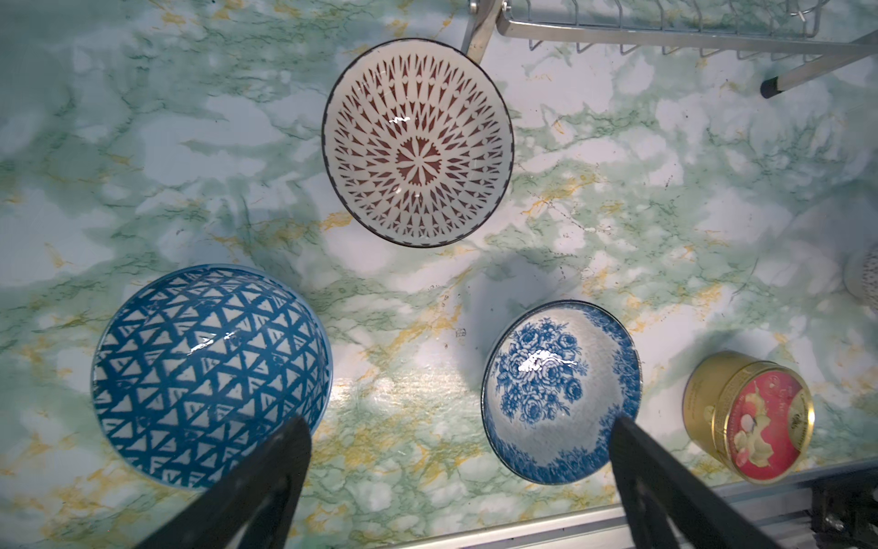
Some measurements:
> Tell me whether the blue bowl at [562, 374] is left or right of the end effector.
Right.
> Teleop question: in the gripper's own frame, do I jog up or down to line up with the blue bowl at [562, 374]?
Down.
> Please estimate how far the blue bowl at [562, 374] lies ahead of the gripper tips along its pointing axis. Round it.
Around 13 cm.
